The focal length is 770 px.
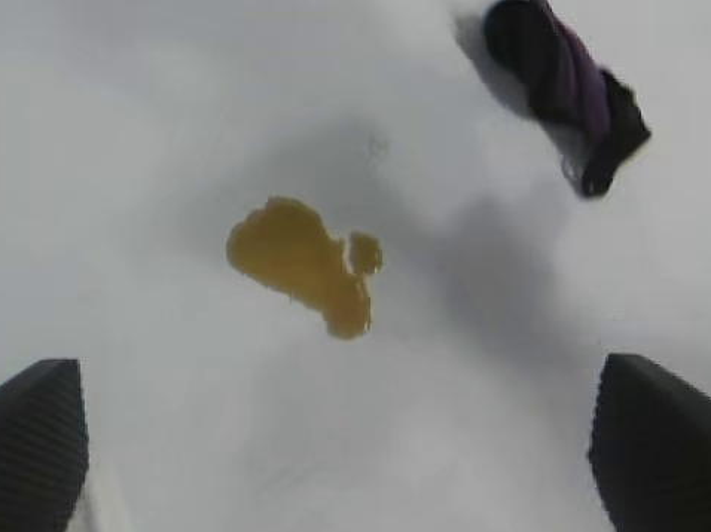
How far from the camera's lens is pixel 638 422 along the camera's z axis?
0.368 ft

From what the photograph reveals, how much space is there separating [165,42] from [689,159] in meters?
0.30

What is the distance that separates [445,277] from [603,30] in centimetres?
18.8

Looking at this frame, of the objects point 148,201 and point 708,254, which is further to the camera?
point 708,254

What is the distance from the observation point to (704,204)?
44.9cm

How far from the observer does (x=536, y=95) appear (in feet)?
1.35

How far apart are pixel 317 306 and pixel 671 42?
281 millimetres

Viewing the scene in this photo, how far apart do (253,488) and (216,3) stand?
9.06 inches

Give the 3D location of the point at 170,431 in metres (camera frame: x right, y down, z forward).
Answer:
(-0.080, 0.072, 0.336)

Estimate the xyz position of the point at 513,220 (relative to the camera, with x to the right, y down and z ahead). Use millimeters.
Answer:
(83, -24, 405)

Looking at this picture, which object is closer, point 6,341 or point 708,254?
point 6,341

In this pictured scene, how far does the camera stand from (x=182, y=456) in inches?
13.23

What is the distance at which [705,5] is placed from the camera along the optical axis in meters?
0.48

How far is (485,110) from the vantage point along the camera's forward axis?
412mm

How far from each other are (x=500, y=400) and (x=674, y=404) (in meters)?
0.29

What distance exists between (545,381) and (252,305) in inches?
6.04

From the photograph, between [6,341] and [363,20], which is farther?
[363,20]

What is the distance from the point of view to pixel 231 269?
358 mm

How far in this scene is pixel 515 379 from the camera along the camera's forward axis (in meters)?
0.39

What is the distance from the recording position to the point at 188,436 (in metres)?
0.34

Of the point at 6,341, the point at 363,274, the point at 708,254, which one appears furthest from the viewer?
the point at 708,254

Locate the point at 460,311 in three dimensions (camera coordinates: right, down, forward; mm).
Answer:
(52, 23, 386)

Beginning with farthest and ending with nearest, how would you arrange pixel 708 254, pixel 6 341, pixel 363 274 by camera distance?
pixel 708 254 > pixel 363 274 > pixel 6 341
